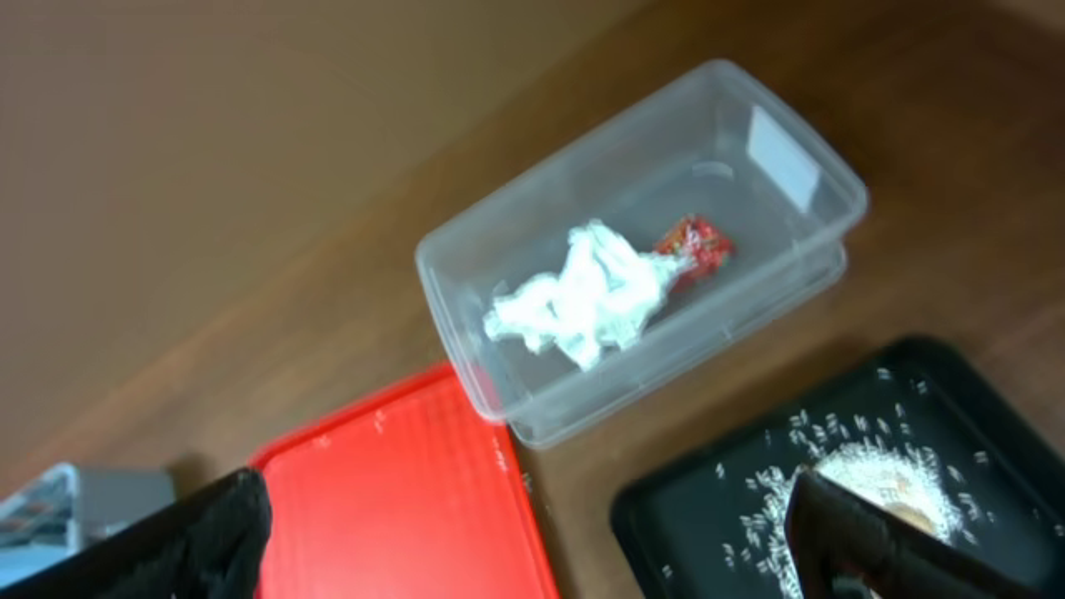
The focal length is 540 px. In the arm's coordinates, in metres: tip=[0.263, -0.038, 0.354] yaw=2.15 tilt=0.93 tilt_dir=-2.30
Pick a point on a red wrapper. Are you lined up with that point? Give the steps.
Red wrapper: at (693, 240)
Going straight down, the gripper lands at: (687, 546)
Error right in the image ≈ 0.034 m
Error up in the image ≈ 0.250 m
Image right, in the arm's axes = (cos(yaw), sin(yaw)) = (cos(2.15), sin(2.15)) = (-0.547, 0.837)
Image up, in the arm's axes = (-sin(yaw), cos(yaw)) = (-0.837, -0.547)
Move = error right · image right + error up · image up = 0.034 · (-0.547, 0.837) + 0.250 · (-0.837, -0.547) = (-0.228, -0.108) m
Target = tip + move = (0.263, -0.038) + (-0.228, -0.108) = (0.035, -0.146) m
Distance to move = √((-0.228)² + (-0.108)²) = 0.252 m
Lined up (within 0.02 m)? 0.252 ≥ 0.02, so no
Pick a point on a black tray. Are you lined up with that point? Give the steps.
Black tray: at (678, 508)
Going straight down, the gripper lands at: (687, 546)
Error right in the image ≈ -0.004 m
Error up in the image ≈ 0.027 m
Image right, in the arm's axes = (cos(yaw), sin(yaw)) = (cos(2.15), sin(2.15)) = (-0.547, 0.837)
Image up, in the arm's axes = (-sin(yaw), cos(yaw)) = (-0.837, -0.547)
Move = error right · image right + error up · image up = -0.004 · (-0.547, 0.837) + 0.027 · (-0.837, -0.547) = (-0.020, -0.018) m
Target = tip + move = (0.263, -0.038) + (-0.020, -0.018) = (0.243, -0.056) m
Distance to move = √((-0.020)² + (-0.018)²) = 0.027 m
Lined up (within 0.02 m)? 0.027 ≥ 0.02, so no
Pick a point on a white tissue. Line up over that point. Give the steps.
White tissue: at (583, 310)
Going straight down, the gripper lands at: (687, 546)
Error right in the image ≈ -0.063 m
Error up in the image ≈ 0.186 m
Image right, in the arm's axes = (cos(yaw), sin(yaw)) = (cos(2.15), sin(2.15)) = (-0.547, 0.837)
Image up, in the arm's axes = (-sin(yaw), cos(yaw)) = (-0.837, -0.547)
Move = error right · image right + error up · image up = -0.063 · (-0.547, 0.837) + 0.186 · (-0.837, -0.547) = (-0.121, -0.154) m
Target = tip + move = (0.263, -0.038) + (-0.121, -0.154) = (0.142, -0.192) m
Distance to move = √((-0.121)² + (-0.154)²) = 0.196 m
Lined up already (within 0.02 m)? 0.196 ≥ 0.02, so no
